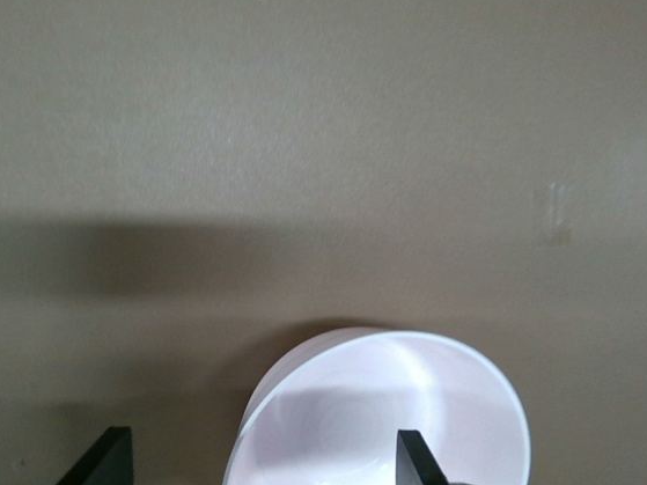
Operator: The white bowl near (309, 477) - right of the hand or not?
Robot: yes
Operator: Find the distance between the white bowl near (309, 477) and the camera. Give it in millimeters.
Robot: 194 millimetres from the camera.
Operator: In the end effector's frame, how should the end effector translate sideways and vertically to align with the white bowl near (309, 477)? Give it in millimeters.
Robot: You'd move 17 millimetres to the right and 31 millimetres down.
